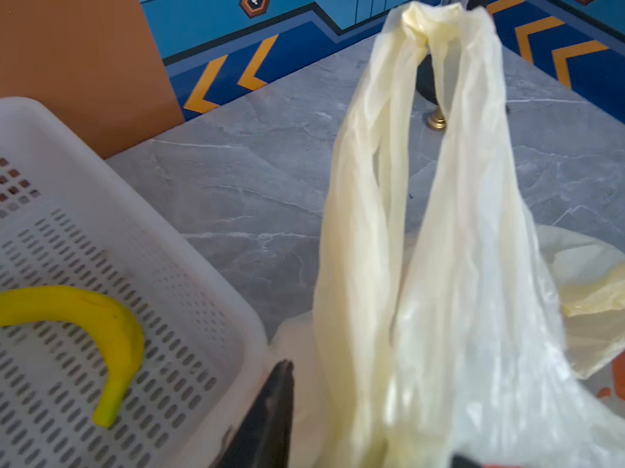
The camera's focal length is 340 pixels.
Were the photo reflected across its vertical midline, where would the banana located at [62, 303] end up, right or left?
Right.

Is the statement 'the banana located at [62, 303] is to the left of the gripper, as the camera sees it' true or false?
True.

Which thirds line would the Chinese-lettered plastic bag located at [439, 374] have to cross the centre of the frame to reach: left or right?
Left.

